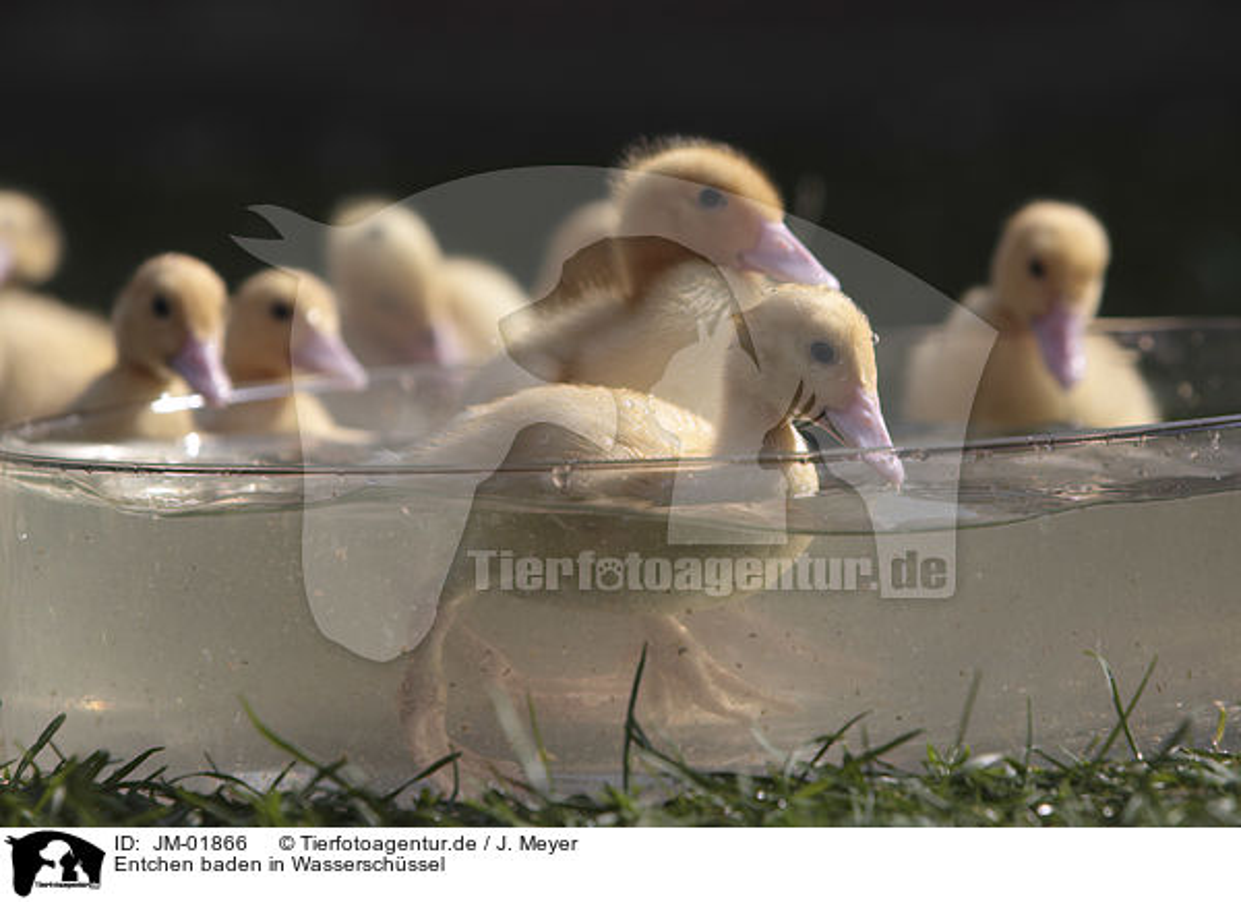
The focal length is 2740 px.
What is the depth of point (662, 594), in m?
0.660
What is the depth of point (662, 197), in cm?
84.9
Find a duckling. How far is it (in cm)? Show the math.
Pixel: (638, 427)
Endpoints: (402, 687), (869, 344)
Span in pixels = sqrt((869 - 402)^2 + (687 - 344)^2) = 579 px
Actual span: about 14.5 cm
Distance = focal length * actual span / span in pixels = 2740 * 14.5 / 579 = 68.6 cm
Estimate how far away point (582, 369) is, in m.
0.772
